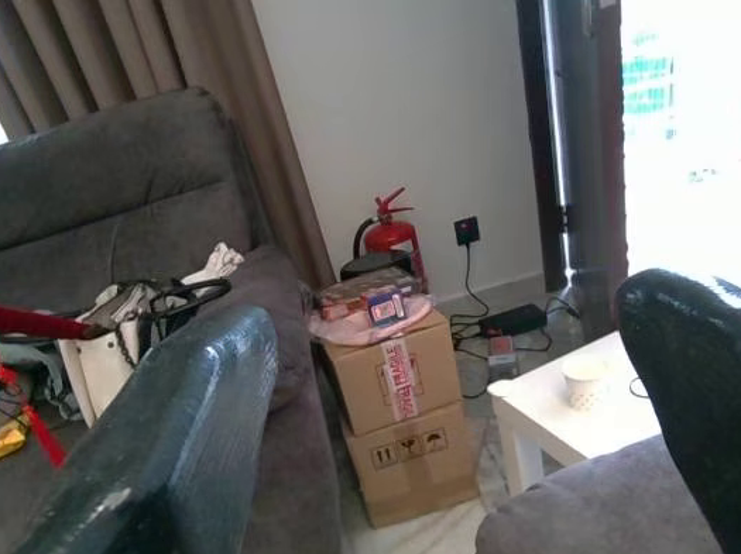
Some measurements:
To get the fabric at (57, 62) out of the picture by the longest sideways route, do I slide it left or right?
Right
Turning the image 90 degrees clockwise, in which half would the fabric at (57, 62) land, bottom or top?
Top
